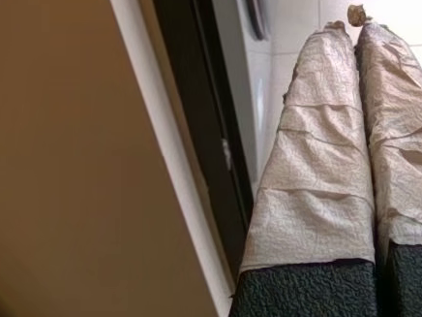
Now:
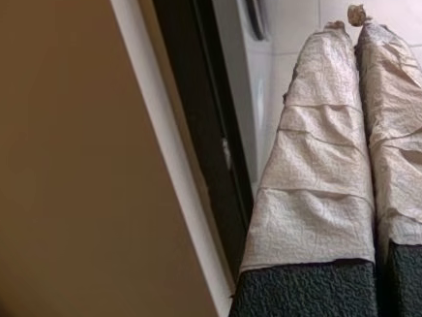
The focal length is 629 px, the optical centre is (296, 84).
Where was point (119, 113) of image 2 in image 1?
[118, 113]
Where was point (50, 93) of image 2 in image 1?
[49, 93]
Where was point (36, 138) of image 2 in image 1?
[35, 138]
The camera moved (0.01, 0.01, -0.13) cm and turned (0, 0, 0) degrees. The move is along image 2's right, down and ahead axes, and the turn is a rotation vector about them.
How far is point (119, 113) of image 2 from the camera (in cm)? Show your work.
Same point in image 1: (118, 113)
Lens distortion: small
Without the rotation = (118, 113) rotated by (0, 0, 0) degrees = (118, 113)
Shift in x = 118 - 119 = -1 px, too small to triangulate
Depth by eye ≈ 58.7 cm
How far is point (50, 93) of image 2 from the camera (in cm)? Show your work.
Same point in image 1: (49, 93)
Lens distortion: small
Without the rotation = (49, 93) rotated by (0, 0, 0) degrees = (49, 93)
Shift in x = 49 - 50 = -1 px, too small to triangulate
Depth by eye ≈ 57.2 cm
